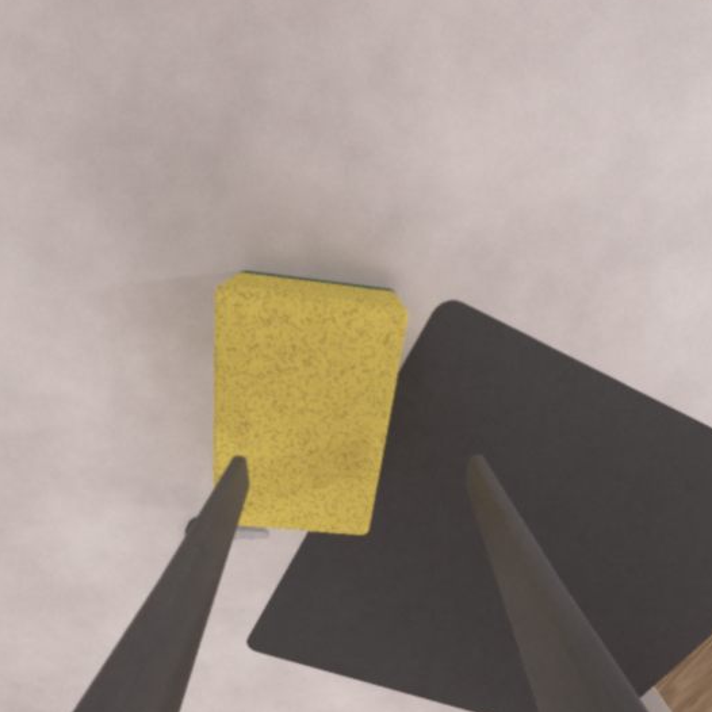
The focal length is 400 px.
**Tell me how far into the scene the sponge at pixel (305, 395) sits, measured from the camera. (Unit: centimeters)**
Around 15.6 cm.

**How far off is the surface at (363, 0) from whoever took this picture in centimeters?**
Approximately 14.5 cm.

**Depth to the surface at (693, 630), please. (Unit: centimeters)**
I'd estimate 27.2 cm.

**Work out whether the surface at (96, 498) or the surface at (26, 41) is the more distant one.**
The surface at (96, 498) lies farther out.

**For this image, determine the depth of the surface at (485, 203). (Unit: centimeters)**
Roughly 17.1 cm.

